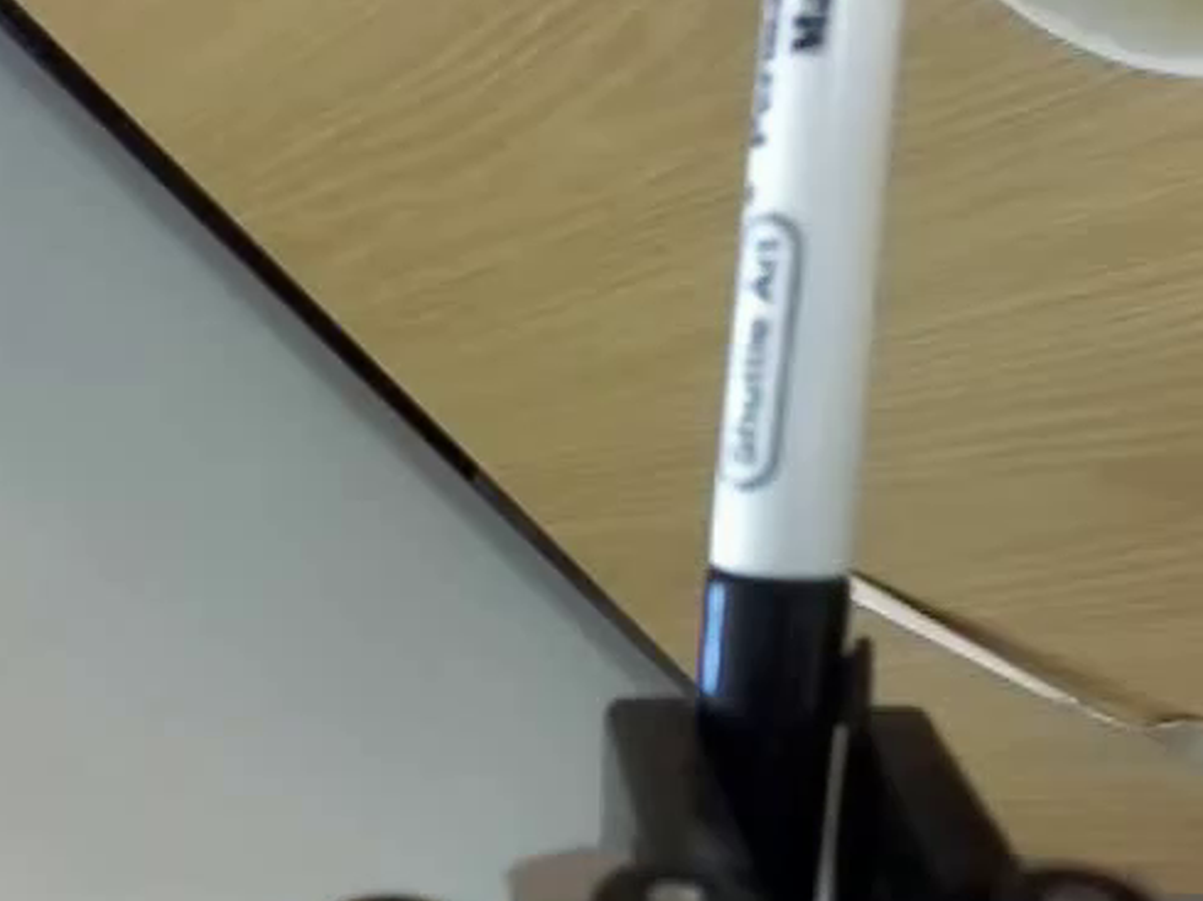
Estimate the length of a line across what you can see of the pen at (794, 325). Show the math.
Real span ≈ 1.2 cm
Edges: (730, 320), (870, 333)
Span in the image = sqrt((870 - 730)^2 + (333 - 320)^2) = 141 px
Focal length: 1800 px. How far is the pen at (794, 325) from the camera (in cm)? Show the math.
Depth = focal length * real span / span in the image = 1800 * 1.2 / 141 = 15.3 cm
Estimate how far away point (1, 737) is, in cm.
82.4
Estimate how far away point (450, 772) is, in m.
0.964
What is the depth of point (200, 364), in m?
0.892
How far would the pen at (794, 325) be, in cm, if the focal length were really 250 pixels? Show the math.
Depth = focal length * real span / span in the image = 250 * 1.2 / 141 = 2.1 cm
